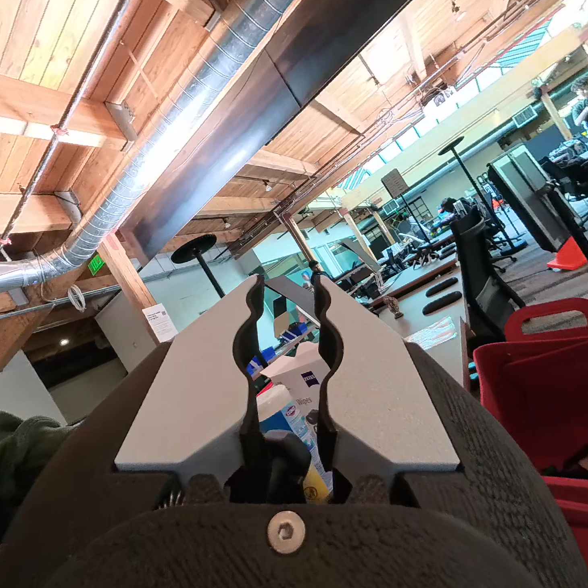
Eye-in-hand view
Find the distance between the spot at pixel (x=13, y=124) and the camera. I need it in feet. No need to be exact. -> Its depth is about 7 feet.
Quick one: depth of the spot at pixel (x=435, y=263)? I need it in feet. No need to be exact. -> Its depth is about 8 feet.
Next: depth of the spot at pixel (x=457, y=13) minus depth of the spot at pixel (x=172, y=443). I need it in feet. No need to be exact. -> 15 feet, approximately.
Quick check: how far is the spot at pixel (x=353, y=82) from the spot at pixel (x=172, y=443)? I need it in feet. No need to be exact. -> Looks like 20 feet.
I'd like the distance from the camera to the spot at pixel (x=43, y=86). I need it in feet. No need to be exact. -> It's 8 feet away.
